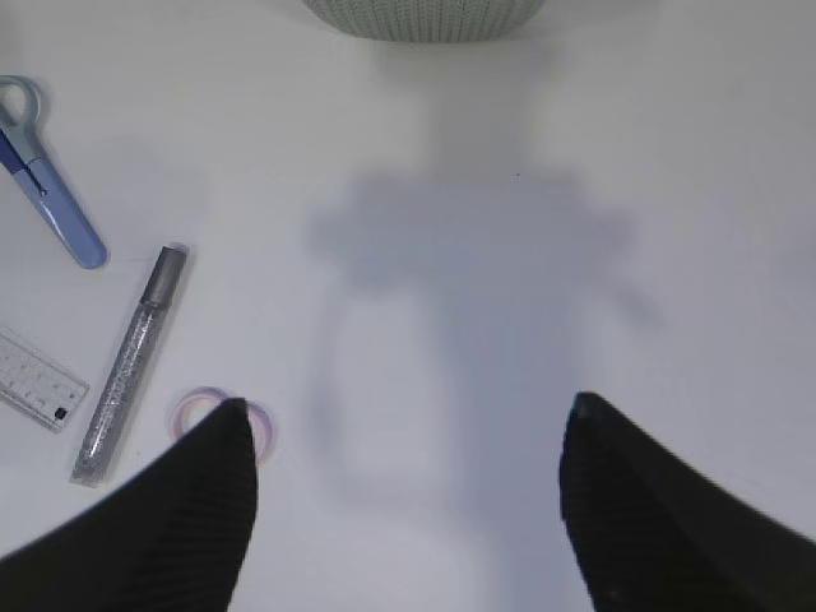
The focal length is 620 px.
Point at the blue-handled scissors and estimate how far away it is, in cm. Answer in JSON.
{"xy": [23, 158], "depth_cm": 34.7}
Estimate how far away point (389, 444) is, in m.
0.330
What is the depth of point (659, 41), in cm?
34.5
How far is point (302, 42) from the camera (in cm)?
35.4
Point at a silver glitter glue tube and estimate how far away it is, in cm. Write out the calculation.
Location: (137, 347)
Edge pixels: (84, 484), (176, 247)
Span in pixels = sqrt((176 - 84)^2 + (484 - 247)^2) = 254 px
Real span: about 13.1 cm
Distance = focal length * real span / span in pixels = 620 * 13.1 / 254 = 32.0 cm
